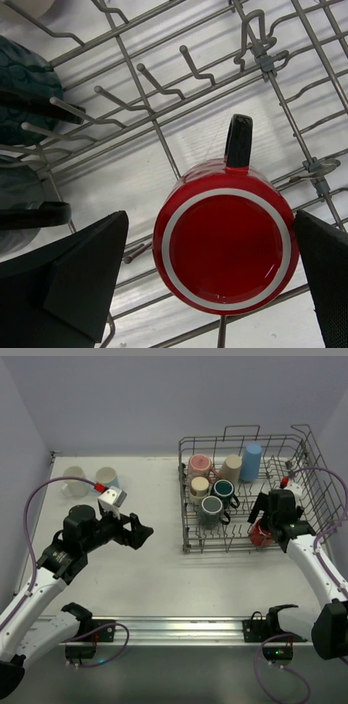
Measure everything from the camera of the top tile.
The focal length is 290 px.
[request] how far do I still have to push forward to be even with the teal mugs at 10,80
(A) 19.4 cm
(B) 41.5 cm
(C) 9.1 cm
[reply] (C)
[request] Please say distance from gripper finger tip until the red mug at 224,250.
(A) 2.4 cm
(B) 7.2 cm
(C) 4.1 cm
(D) 1.3 cm
[reply] (A)
